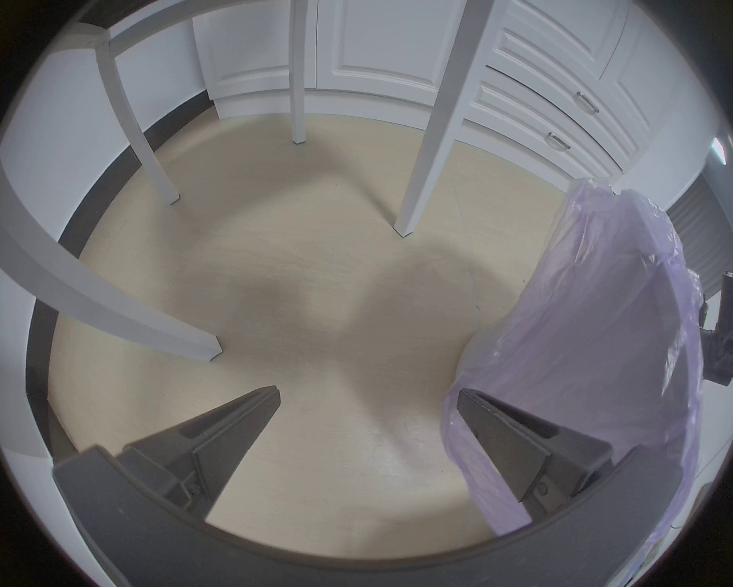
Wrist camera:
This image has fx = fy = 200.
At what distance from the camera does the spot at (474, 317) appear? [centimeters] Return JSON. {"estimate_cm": 27.3}
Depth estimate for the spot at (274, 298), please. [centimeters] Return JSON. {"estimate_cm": 24.9}
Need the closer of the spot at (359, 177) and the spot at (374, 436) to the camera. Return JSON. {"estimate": "spot at (374, 436)"}
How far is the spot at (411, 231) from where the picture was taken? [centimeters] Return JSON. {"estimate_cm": 31.5}
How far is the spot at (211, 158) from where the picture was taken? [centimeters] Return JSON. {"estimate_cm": 36.8}
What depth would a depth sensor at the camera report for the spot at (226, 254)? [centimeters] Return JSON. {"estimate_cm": 26.6}
